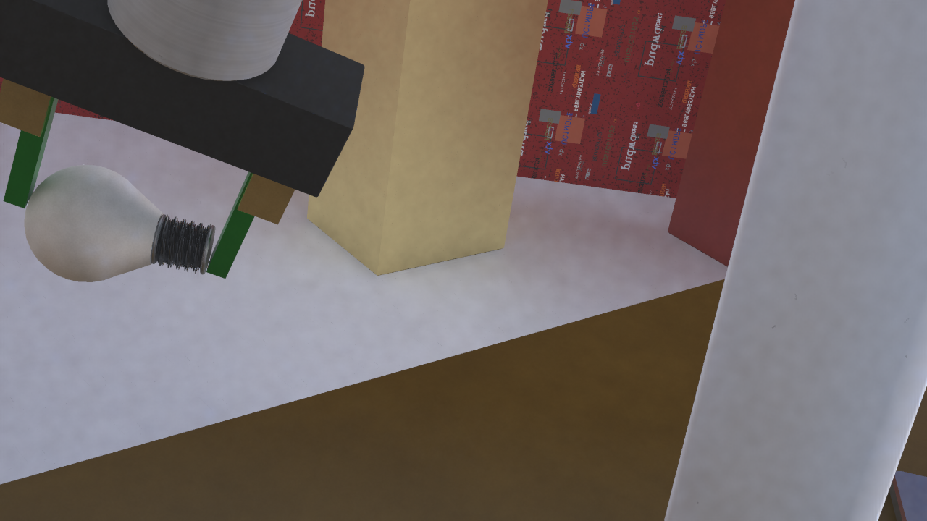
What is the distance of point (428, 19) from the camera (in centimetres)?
218.1

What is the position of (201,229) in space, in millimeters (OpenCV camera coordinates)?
(-127, -15, 524)

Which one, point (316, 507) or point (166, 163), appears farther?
point (166, 163)

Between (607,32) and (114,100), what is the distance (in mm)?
2550

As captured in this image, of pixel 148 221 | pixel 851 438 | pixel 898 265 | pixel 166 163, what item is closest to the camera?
pixel 898 265

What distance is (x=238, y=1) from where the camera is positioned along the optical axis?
40.0cm

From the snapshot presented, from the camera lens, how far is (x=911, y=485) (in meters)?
0.807

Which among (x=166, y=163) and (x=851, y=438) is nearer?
(x=851, y=438)

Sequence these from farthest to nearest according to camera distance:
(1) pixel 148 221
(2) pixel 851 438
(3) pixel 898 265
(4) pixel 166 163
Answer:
(4) pixel 166 163
(1) pixel 148 221
(2) pixel 851 438
(3) pixel 898 265

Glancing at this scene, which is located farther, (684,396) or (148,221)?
(684,396)

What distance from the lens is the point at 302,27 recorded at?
9.457 feet

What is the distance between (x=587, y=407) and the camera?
86.0cm

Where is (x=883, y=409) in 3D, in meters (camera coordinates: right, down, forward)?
(0.126, 0.045, 0.324)

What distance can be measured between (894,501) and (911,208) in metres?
0.573

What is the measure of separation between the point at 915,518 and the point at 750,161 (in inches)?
75.64

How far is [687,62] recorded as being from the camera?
2912mm

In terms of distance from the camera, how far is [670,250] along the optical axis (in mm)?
2767

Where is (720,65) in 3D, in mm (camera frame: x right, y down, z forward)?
(626, -476, 2629)

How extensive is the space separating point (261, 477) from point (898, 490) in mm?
464

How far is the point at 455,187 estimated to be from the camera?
7.996 ft

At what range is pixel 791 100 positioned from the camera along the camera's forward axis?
308 mm

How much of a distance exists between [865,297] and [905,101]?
57 mm
